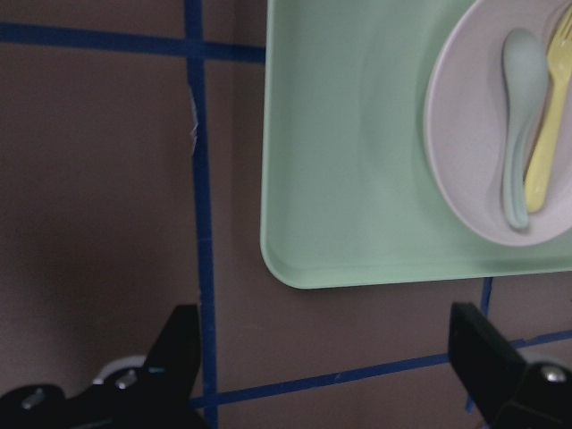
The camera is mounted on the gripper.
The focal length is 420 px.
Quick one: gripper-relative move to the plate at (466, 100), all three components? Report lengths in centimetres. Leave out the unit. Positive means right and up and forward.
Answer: [10.8, 8.8, 16.2]
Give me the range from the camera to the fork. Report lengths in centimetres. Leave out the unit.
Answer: 30.4
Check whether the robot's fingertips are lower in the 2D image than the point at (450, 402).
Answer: no
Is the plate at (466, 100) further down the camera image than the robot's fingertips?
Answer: no
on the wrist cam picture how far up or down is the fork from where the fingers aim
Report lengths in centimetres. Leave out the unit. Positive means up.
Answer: 11.9
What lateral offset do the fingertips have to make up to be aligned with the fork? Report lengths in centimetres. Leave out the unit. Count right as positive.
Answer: 17.8
